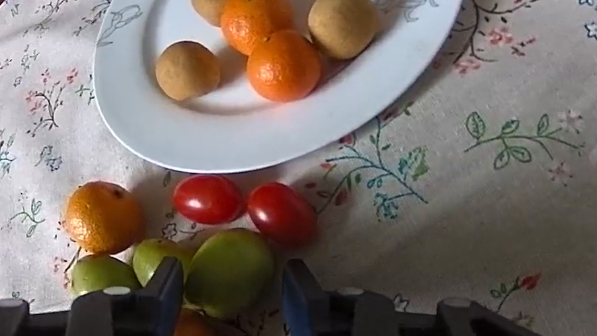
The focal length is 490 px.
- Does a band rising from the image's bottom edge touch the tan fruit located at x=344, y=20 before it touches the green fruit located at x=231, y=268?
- no
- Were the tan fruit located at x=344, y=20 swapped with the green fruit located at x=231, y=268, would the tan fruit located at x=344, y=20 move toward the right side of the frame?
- no
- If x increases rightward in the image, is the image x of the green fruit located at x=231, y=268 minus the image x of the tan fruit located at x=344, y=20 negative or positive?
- negative
